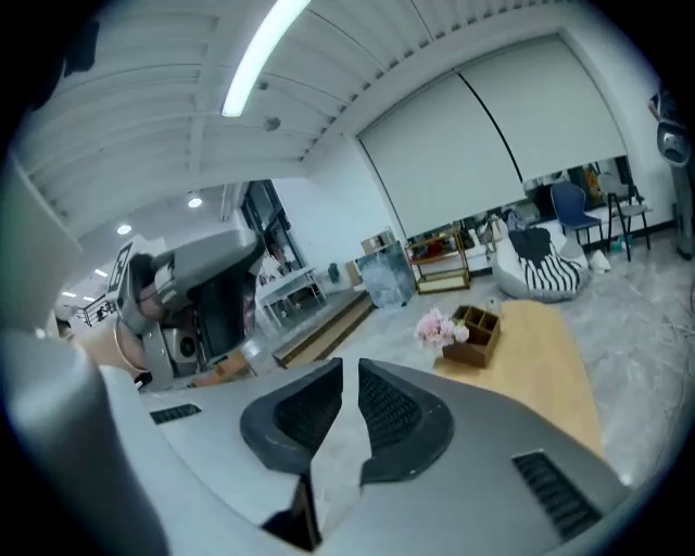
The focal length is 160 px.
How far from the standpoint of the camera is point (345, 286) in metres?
3.376

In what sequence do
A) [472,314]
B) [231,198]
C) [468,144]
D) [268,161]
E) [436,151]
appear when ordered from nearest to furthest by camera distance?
[472,314], [468,144], [436,151], [268,161], [231,198]

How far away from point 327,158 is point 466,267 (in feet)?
9.294

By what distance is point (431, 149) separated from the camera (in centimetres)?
170.1

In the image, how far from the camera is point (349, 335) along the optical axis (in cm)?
206.7

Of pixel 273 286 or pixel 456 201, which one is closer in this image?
pixel 456 201

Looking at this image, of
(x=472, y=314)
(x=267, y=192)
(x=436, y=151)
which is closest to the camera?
(x=472, y=314)

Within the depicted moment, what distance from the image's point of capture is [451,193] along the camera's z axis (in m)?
1.822

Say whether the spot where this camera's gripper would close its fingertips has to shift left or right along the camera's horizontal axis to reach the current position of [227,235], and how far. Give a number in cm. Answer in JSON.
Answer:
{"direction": "left", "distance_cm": 9.6}

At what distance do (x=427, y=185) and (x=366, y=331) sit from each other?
214.2 centimetres

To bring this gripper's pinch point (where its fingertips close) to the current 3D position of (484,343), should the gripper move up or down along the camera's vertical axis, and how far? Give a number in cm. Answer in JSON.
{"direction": "down", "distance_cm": 17.9}

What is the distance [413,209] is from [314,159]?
82.11 inches

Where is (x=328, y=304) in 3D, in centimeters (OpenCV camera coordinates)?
(-37.9, 45.5, 286.1)

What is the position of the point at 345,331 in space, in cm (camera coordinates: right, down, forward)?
(-5.1, 68.5, 205.9)

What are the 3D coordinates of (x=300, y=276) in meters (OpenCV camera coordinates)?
(-1.041, -0.055, 3.346)

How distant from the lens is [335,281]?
10.655 ft

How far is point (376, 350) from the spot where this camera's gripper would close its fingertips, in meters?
1.592

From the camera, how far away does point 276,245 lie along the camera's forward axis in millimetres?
5382

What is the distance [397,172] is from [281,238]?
13.388 feet

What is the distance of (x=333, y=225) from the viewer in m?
3.088

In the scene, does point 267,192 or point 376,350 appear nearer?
point 376,350

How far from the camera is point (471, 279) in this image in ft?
6.143

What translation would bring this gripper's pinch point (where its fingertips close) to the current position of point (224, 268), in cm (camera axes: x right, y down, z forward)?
(-9.8, -6.2, 1.1)

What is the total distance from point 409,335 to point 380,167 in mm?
2404

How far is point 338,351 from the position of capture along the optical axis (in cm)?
180.5

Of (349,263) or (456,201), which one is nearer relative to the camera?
(456,201)

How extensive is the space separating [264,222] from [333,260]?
12.079ft
